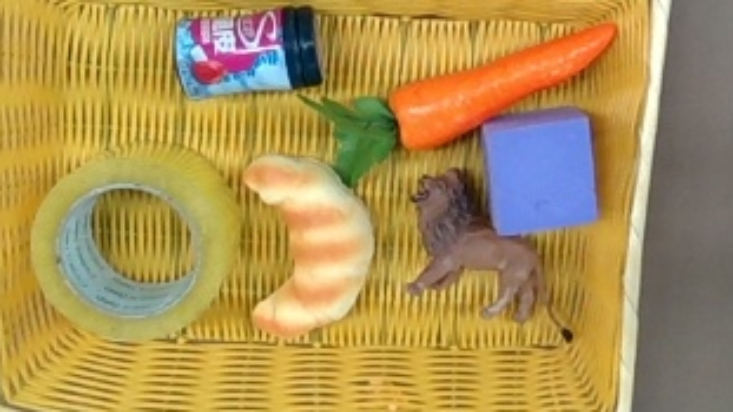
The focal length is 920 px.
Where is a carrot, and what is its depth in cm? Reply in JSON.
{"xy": [432, 111], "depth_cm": 53.1}
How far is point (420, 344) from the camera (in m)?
0.590
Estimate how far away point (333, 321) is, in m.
0.568
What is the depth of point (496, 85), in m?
0.530
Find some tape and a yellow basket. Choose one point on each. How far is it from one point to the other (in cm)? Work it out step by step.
Tape: at (109, 302), depth ≈ 54.3 cm
Yellow basket: at (62, 29), depth ≈ 54.4 cm
Difference in the image plane ≈ 16.6 cm
Depth difference = 54.4 − 54.3 = 0.1 cm
Straight-line distance = √(difference in the image plane² + depth difference²) = √(16.6² + 0.1²) = 16.6 cm
